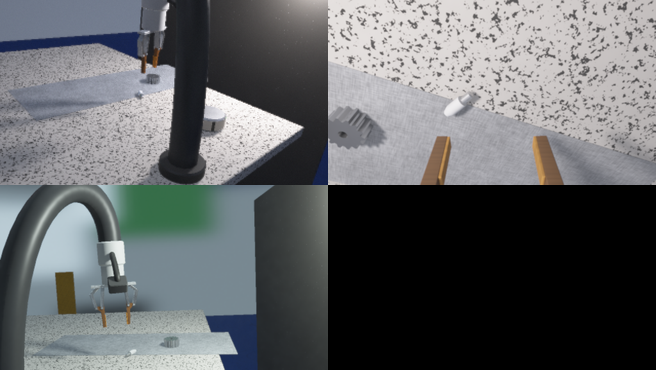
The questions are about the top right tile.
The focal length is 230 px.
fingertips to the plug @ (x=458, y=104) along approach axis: 8.9 centimeters
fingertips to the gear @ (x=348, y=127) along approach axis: 8.1 centimeters
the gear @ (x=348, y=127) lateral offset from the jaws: left: 15.6 centimeters
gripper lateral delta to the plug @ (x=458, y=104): left: 3.5 centimeters
